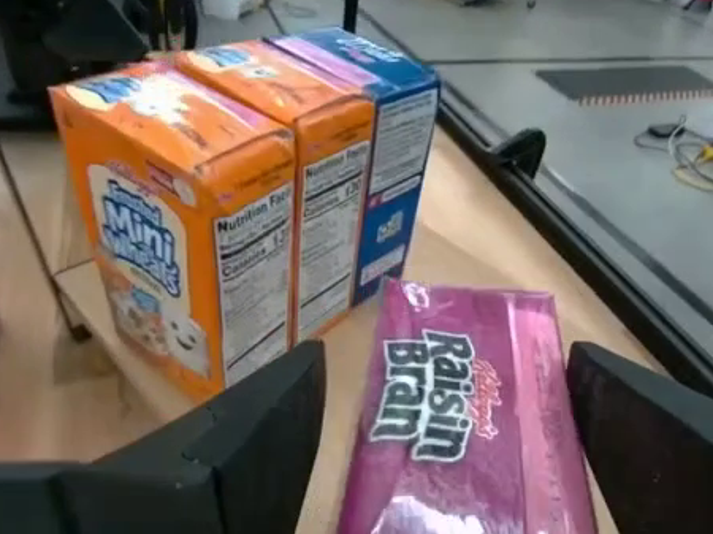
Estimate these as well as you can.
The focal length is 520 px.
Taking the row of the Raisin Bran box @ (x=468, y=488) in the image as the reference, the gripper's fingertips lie above it.
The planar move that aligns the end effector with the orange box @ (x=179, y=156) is 7.5 centimeters left and 3.6 centimeters up.
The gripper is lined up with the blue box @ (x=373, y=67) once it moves 2.2 centimeters left and 6.2 centimeters up.
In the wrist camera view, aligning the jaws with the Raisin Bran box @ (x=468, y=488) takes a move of 0.1 centimeters right and 0.7 centimeters down.
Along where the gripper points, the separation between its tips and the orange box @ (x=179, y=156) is 5.8 centimeters.
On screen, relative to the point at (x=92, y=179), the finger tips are lower.
